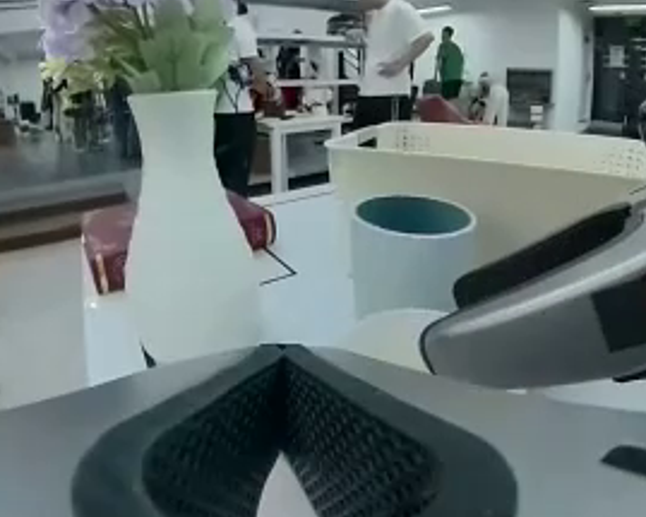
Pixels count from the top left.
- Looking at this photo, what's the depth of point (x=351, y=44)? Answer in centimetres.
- 303.7 cm.
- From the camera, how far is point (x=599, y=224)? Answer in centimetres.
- 15.5 cm.
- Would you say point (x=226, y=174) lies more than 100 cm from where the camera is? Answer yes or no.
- Yes.
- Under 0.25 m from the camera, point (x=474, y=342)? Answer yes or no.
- Yes.
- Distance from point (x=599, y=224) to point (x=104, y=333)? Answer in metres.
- 0.357 m.
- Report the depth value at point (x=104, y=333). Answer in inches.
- 11.4 in.
